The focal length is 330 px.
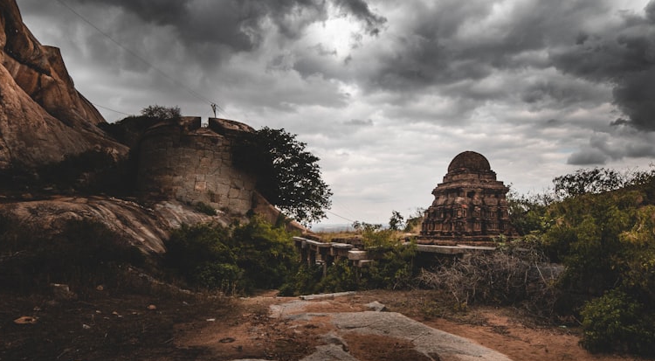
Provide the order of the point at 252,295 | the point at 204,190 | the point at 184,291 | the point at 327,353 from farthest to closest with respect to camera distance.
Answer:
the point at 204,190, the point at 252,295, the point at 184,291, the point at 327,353

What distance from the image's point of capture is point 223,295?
8205mm

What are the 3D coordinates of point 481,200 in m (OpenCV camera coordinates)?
(6.02, 0.76, 12.98)

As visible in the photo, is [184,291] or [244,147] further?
[244,147]

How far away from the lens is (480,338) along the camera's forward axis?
5.52 m

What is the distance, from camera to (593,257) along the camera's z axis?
5698mm

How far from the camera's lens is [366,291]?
9.25m

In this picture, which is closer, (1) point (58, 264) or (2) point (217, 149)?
(1) point (58, 264)

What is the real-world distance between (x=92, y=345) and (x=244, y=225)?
8685 mm

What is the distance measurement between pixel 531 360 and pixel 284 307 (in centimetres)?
435

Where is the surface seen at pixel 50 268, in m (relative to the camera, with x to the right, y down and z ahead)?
(-5.01, 1.58, 5.93)

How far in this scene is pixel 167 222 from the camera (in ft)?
35.6

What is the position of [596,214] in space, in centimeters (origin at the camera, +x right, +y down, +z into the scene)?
(479, 60, 597)

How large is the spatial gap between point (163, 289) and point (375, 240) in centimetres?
570

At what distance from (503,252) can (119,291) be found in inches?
332

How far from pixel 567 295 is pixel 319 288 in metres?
6.35

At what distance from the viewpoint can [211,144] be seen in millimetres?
14663

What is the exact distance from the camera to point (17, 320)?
13.9 ft

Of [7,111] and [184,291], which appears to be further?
[7,111]

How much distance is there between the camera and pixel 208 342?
14.8 feet

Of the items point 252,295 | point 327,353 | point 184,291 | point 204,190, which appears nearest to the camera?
point 327,353

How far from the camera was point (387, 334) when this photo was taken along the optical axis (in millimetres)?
5140

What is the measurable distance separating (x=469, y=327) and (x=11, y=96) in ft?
49.1
